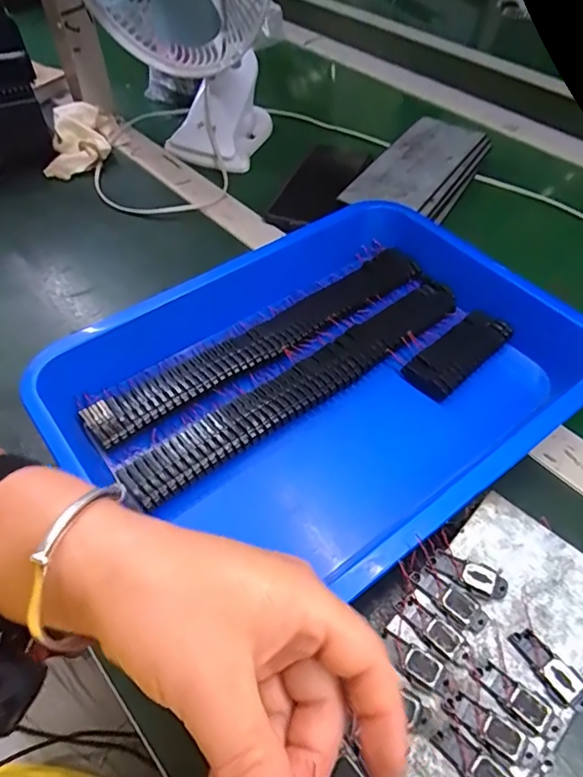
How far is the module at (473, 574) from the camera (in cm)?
27.4
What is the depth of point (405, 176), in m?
0.562
